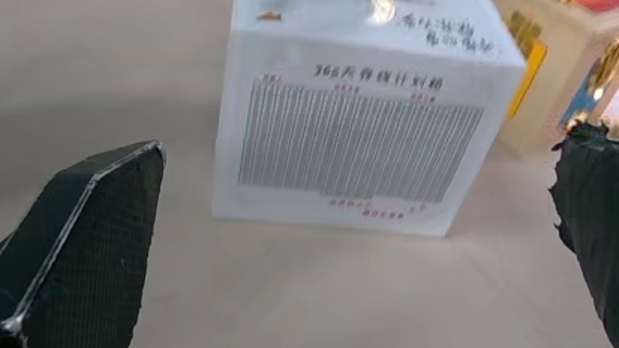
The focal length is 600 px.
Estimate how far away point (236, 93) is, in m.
0.316
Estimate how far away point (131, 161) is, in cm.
8.8
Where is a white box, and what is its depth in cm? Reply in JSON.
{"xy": [364, 102], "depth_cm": 32.0}
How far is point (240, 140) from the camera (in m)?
0.336
